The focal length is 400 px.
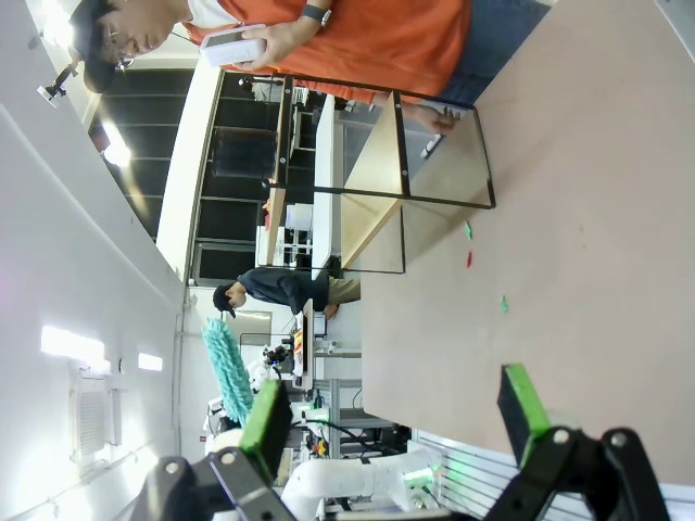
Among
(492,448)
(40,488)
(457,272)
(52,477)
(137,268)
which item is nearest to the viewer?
(492,448)

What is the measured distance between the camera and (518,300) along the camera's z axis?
0.506 metres

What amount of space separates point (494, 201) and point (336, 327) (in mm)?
3688

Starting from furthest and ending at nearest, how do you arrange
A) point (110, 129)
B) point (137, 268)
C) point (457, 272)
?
point (110, 129)
point (137, 268)
point (457, 272)

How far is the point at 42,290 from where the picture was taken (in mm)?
2082

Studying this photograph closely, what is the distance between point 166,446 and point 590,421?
5.880m

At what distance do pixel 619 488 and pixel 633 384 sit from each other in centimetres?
32.2

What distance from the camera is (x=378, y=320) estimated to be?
44.67 inches

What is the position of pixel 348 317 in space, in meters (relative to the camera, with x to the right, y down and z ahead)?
(0.079, 0.481, 4.214)

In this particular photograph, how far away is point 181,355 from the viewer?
5289 millimetres

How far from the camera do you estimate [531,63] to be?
1.513 feet

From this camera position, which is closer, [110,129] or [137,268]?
[137,268]

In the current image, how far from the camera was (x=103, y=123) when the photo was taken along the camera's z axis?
4813 mm

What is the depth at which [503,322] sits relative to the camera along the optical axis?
54.1cm

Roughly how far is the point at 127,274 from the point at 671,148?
4.235 meters

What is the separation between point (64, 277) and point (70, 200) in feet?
1.827

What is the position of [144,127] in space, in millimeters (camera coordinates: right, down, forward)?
(-2797, -2074, 4935)

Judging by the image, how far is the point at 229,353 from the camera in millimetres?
846

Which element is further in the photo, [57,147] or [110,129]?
[110,129]

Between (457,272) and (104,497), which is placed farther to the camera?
(104,497)

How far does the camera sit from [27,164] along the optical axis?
173.1 cm

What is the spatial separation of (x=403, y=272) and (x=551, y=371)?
0.548 m

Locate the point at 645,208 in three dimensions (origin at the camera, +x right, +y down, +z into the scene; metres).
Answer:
(0.295, -0.061, 0.299)
